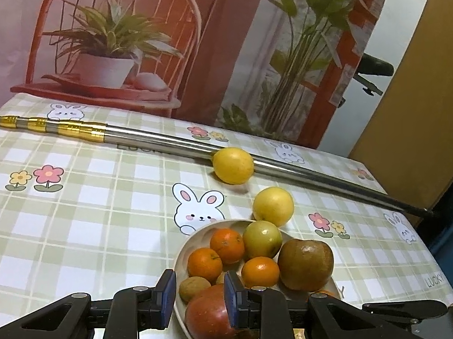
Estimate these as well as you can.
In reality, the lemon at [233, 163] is six centimetres wide.
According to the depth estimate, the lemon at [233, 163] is thirty-nine centimetres from the camera.
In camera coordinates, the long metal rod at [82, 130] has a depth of thirty-eight centimetres.
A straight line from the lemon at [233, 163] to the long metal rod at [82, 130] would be twenty-three centimetres long.
